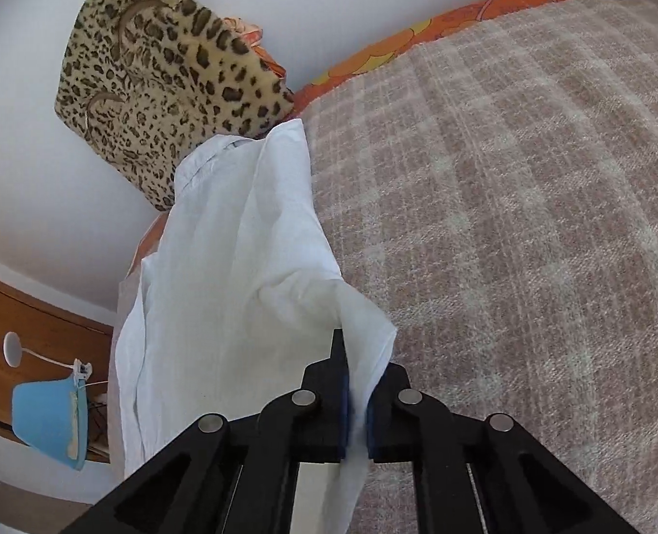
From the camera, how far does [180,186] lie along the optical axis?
0.355m

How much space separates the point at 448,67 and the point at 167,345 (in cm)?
36.9

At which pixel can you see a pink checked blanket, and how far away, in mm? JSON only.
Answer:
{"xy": [540, 200], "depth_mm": 110}

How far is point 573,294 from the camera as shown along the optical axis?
3.51 inches

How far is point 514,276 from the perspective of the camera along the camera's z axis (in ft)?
0.357

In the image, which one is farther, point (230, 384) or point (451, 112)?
point (230, 384)

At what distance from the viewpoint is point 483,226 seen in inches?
4.92

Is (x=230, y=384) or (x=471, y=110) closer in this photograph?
(x=471, y=110)

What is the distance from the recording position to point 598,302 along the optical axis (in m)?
0.081

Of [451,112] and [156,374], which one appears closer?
[451,112]

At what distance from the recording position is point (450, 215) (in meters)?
0.138

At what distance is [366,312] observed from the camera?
11.0 cm

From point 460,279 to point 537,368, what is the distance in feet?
0.174

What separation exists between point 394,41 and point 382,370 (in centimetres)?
31.5

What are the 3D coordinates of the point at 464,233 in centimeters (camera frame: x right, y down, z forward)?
(6.3, -1.6, 13.1)

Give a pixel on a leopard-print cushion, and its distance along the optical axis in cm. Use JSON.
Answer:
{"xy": [155, 74], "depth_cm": 27.4}

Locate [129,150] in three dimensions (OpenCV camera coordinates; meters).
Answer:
(-0.333, -0.189, 0.387)

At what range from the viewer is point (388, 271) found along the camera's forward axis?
5.93 inches

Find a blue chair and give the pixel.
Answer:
(49, 422)

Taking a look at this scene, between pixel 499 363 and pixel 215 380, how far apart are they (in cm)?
19.6

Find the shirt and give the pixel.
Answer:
(231, 268)
